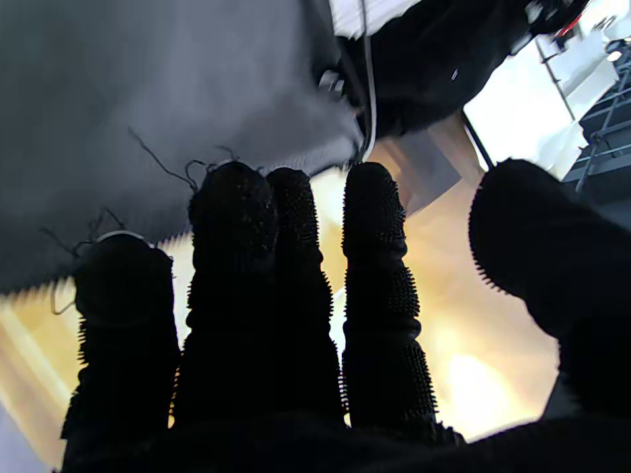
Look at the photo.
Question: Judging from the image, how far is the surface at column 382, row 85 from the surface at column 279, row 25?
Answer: I get 7.0 centimeters.

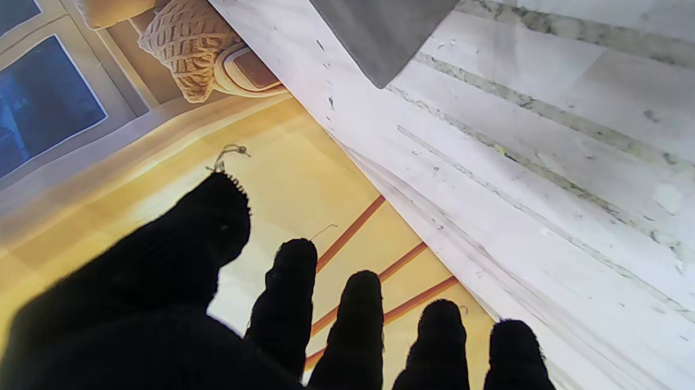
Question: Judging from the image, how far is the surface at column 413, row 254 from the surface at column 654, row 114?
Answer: I get 36.9 centimeters.

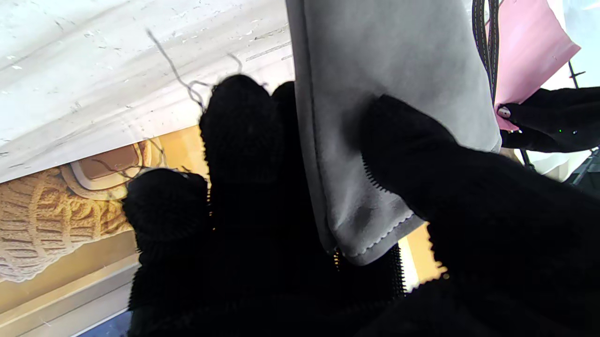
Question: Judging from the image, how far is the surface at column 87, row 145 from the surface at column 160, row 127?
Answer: I get 10.5 centimeters.

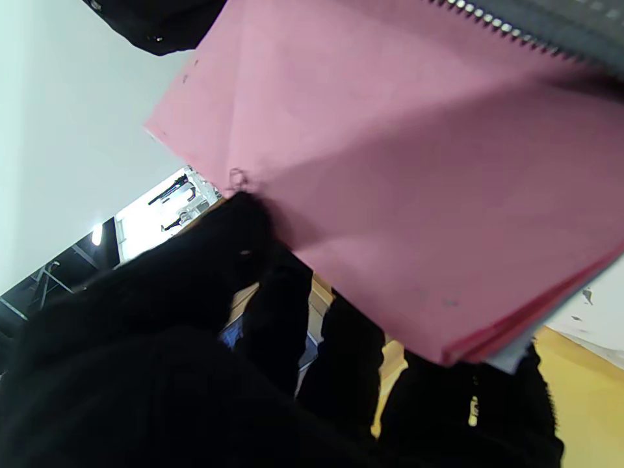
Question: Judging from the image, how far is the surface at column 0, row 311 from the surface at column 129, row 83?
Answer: I get 288.2 centimeters.

